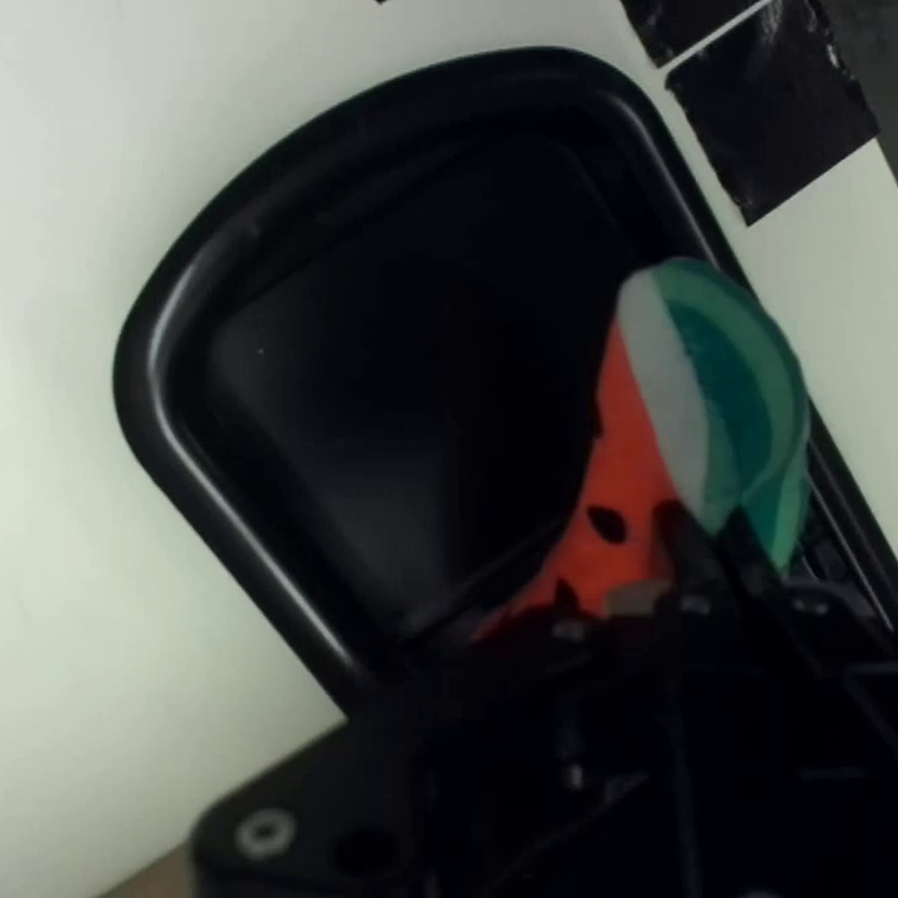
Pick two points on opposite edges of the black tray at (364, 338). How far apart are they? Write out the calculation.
Physical size ≈ 15.0 cm
Edge pixels: (200, 532), (671, 146)
Size in pixels = √((671 - 200)² + (532 - 146)²) = 609 px
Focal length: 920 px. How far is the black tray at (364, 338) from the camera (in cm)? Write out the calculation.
Depth = focal length · physical size / size in pixels = 920 · 15.0 / 609 = 22.7 cm
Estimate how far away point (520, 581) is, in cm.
27.0
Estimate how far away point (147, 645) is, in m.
0.255
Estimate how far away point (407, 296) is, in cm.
24.6
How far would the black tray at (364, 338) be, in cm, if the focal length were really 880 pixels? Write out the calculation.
Depth = focal length · physical size / size in pixels = 880 · 15.0 / 609 = 21.7 cm
